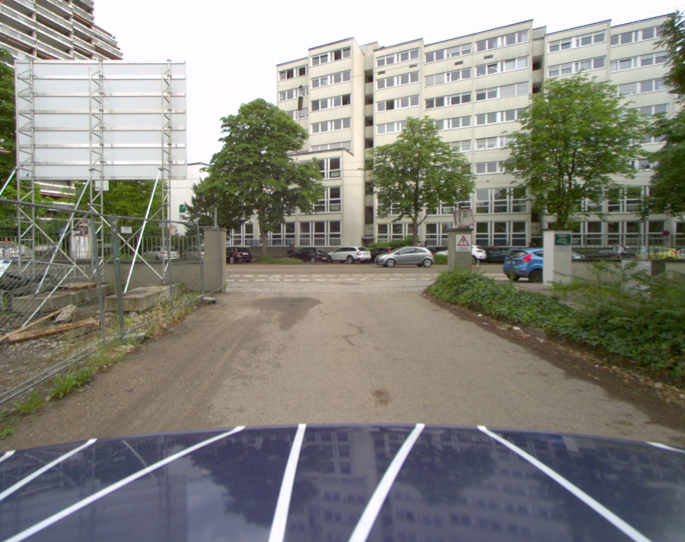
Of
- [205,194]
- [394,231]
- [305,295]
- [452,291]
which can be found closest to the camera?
[452,291]

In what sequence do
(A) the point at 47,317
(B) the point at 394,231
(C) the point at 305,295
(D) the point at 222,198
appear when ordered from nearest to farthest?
(A) the point at 47,317
(C) the point at 305,295
(D) the point at 222,198
(B) the point at 394,231

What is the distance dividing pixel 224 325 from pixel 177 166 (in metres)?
5.37

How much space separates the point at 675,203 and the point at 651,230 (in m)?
12.7

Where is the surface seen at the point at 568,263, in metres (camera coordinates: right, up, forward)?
(6.68, 0.26, 11.36)

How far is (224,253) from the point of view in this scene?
10.3 m

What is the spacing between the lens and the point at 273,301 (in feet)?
32.0

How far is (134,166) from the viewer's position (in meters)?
9.34

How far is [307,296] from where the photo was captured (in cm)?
1069

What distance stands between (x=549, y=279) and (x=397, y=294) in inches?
179

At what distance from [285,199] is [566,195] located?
80.1 feet

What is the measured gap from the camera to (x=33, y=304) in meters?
6.83

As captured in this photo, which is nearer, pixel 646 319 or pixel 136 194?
pixel 646 319

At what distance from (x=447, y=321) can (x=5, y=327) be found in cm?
882

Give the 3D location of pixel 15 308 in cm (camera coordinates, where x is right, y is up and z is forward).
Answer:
(-688, -81, 667)

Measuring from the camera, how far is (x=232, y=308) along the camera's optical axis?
28.7ft

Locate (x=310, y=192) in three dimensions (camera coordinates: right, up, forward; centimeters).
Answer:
(-277, 639, 2812)

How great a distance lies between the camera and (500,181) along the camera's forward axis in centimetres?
4053

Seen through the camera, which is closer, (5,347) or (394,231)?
(5,347)

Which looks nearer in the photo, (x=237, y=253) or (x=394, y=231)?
(x=237, y=253)

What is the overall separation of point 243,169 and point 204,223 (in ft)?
24.1

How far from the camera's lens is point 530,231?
40.0m

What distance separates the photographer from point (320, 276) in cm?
1847
